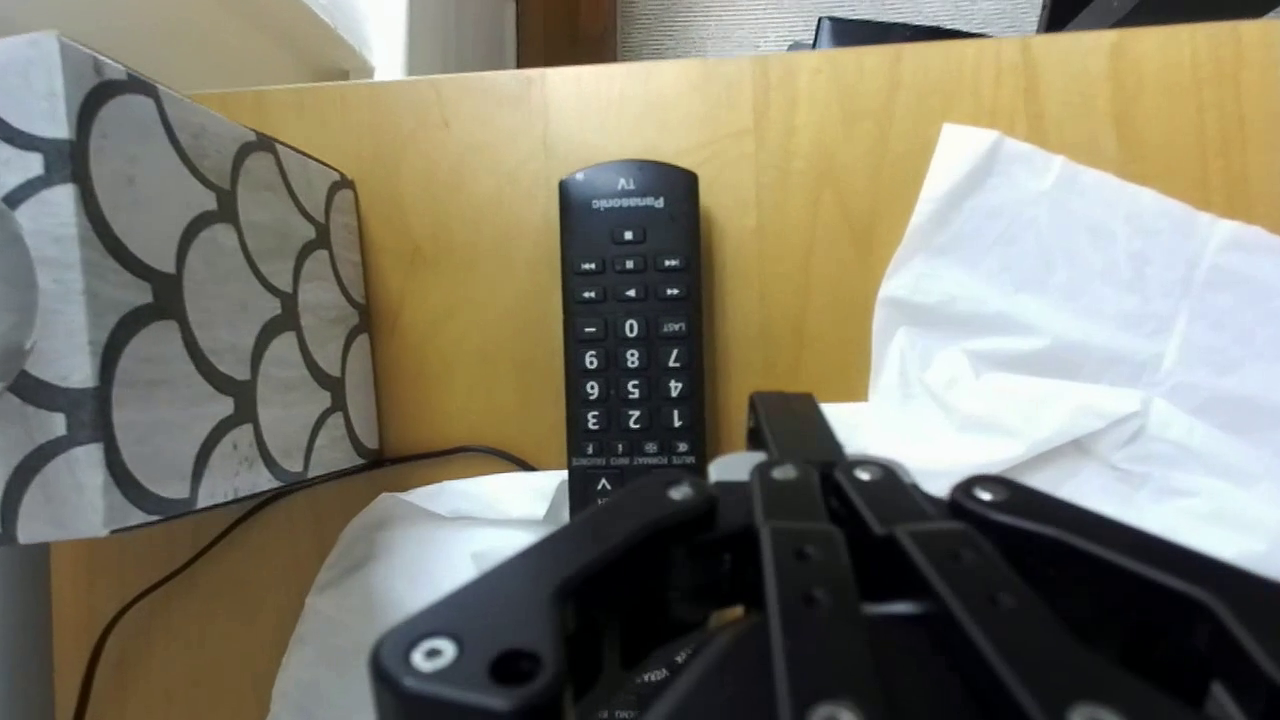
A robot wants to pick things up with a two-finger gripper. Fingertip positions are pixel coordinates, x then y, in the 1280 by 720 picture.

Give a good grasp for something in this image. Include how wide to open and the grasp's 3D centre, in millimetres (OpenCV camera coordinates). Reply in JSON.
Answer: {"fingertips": [[543, 336], [732, 328]], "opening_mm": 71, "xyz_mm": [-4, -11, 274]}

